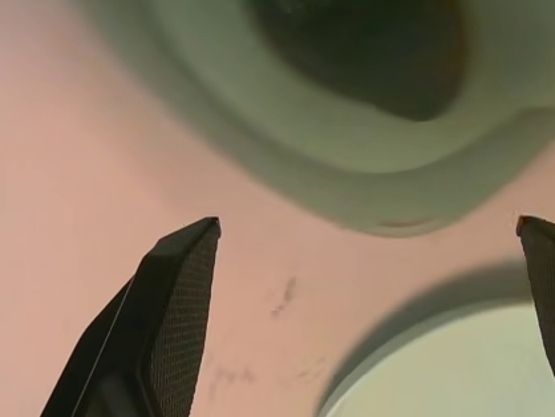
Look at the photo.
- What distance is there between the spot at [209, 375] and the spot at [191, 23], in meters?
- 0.155 meters
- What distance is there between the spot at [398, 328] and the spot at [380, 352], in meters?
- 0.015 meters
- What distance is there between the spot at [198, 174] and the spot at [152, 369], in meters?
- 0.128 meters
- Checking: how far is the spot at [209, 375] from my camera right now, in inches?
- 9.7 inches
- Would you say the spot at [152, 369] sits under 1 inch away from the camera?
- No
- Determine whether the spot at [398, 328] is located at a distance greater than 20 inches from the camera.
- No
